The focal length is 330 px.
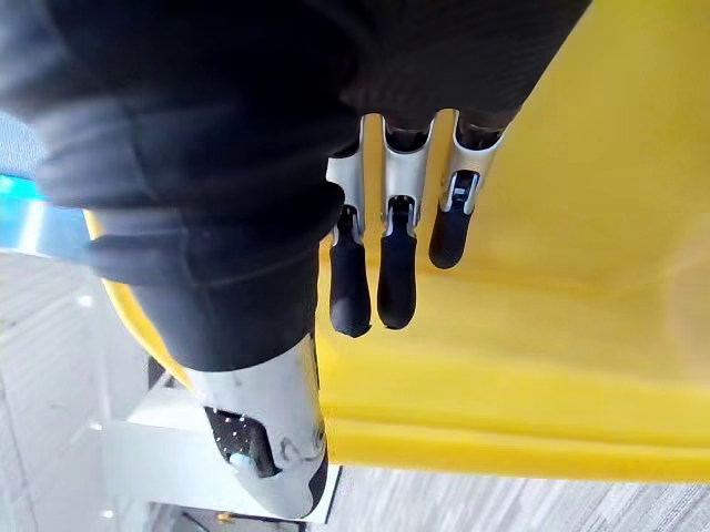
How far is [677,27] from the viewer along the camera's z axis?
10.6 cm

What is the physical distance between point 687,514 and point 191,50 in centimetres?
94.6

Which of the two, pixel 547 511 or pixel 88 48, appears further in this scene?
pixel 547 511

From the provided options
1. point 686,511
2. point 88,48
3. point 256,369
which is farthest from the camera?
point 686,511

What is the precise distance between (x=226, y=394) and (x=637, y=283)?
7.53 inches

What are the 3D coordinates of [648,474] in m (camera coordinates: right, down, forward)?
(0.130, 0.085, 0.141)

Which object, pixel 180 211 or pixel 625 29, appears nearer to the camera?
pixel 180 211

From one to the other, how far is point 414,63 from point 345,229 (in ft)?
0.206

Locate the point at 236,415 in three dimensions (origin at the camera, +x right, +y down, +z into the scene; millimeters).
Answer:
(-22, 27, 65)

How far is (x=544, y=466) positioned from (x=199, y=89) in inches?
6.78

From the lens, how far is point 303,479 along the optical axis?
7.8cm

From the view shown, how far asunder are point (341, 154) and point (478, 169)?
0.156ft

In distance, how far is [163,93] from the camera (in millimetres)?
41

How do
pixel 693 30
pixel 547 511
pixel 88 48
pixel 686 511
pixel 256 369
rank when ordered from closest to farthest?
pixel 88 48, pixel 256 369, pixel 693 30, pixel 686 511, pixel 547 511

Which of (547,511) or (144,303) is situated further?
(547,511)

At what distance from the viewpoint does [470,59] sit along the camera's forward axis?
61 millimetres

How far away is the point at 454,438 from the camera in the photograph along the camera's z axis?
0.136 meters

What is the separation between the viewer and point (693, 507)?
1.859ft

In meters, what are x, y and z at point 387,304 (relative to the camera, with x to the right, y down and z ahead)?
(0.015, 0.009, 0.123)

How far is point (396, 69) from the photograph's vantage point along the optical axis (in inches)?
2.38

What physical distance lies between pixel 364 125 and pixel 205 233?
80 millimetres

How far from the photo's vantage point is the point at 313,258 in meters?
0.063

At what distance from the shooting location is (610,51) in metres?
0.111
